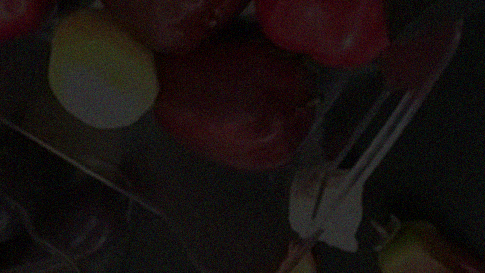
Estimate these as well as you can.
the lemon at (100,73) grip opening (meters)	0.06
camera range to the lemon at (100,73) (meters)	0.28
